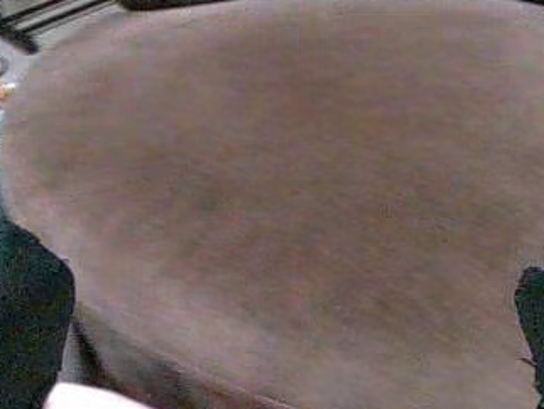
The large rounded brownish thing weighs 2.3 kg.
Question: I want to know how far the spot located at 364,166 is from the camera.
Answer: 442 mm

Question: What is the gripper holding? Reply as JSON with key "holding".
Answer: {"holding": null}

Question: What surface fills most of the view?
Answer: A rounded brownish-grey surface

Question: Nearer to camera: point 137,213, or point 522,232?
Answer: point 522,232

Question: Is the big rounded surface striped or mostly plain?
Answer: Mostly plain, slightly mottled

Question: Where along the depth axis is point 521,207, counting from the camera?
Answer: 404 mm

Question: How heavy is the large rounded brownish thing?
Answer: The large rounded brownish thing weighs 2.3 kg.

